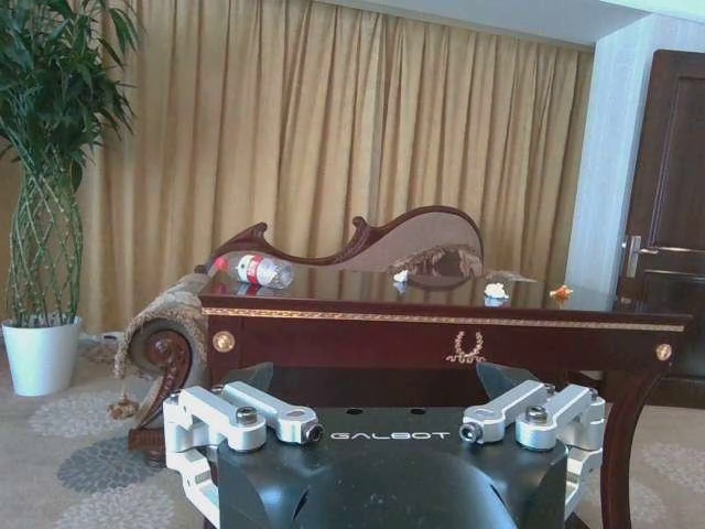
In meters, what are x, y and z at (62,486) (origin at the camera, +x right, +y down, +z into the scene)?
(-1.001, 0.745, 1.476)

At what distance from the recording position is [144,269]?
2.84m

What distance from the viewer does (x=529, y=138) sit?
329.5cm

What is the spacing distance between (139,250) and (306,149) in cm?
128.6

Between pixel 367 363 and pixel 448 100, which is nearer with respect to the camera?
pixel 367 363

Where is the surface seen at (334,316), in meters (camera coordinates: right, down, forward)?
(-0.042, 0.100, 0.928)

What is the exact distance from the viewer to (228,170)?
9.442 feet

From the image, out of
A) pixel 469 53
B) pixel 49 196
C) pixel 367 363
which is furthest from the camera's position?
pixel 469 53

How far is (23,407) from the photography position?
1981 millimetres

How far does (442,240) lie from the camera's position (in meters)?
2.58

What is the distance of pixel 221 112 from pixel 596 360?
102.29 inches

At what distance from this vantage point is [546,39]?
10.398 ft

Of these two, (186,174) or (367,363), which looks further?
(186,174)

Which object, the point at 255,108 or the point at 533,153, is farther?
the point at 533,153

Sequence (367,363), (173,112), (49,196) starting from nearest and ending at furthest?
(367,363) → (49,196) → (173,112)

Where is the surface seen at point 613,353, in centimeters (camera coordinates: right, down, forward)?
(65.1, 21.0, 108.1)

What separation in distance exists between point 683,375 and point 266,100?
3122 mm

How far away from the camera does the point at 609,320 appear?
105.7 centimetres

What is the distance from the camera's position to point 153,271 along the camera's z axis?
2872 millimetres

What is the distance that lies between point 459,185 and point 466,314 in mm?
2456

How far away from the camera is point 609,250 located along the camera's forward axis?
2.64 metres

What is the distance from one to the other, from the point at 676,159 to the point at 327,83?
216.6cm

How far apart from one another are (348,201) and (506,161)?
1281 mm
